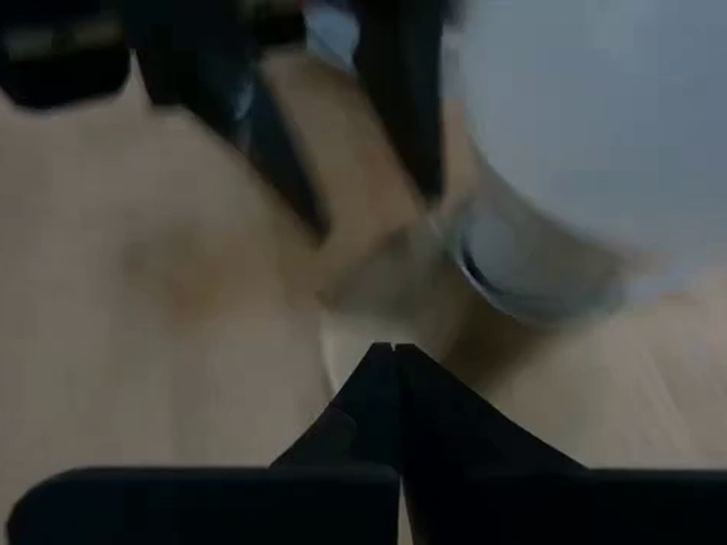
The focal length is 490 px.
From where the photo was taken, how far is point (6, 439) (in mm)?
160

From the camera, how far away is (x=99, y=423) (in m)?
0.165

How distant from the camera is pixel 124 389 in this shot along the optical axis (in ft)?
0.561

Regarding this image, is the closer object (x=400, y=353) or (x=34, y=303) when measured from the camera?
(x=400, y=353)

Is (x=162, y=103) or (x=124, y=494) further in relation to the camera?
(x=162, y=103)

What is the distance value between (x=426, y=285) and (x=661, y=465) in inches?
4.06

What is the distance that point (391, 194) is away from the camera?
220mm

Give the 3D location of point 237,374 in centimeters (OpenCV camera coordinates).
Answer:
(-4.6, 3.7, 17.7)

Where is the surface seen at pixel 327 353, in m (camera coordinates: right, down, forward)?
(-0.013, 0.030, 0.183)

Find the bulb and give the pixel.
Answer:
[614, 138]

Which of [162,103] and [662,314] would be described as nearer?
[162,103]

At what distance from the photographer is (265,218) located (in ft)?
0.687

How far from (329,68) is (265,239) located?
0.353ft

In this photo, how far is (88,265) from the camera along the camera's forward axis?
19.3cm

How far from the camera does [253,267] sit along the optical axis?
0.198 m

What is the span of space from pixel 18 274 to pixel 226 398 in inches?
3.94

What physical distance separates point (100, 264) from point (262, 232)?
0.066m

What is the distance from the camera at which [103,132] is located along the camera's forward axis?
0.742ft
